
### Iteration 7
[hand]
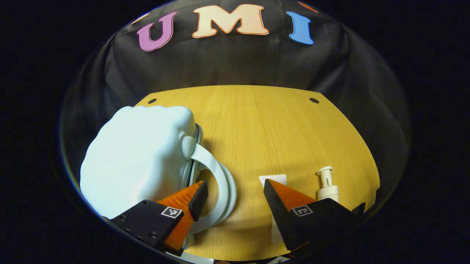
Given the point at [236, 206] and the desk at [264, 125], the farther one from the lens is the desk at [264, 125].

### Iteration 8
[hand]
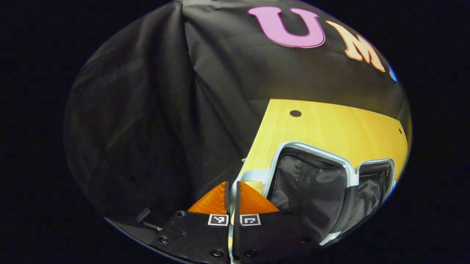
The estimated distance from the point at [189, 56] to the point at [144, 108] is thirty-nine centimetres.
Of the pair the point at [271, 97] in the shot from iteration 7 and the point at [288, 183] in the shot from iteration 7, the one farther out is the point at [271, 97] in the shot from iteration 7.
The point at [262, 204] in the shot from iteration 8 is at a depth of nine centimetres.
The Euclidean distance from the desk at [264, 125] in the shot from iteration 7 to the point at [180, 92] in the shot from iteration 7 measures forty-six centimetres.
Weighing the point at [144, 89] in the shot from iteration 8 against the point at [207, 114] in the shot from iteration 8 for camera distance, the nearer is the point at [144, 89] in the shot from iteration 8.
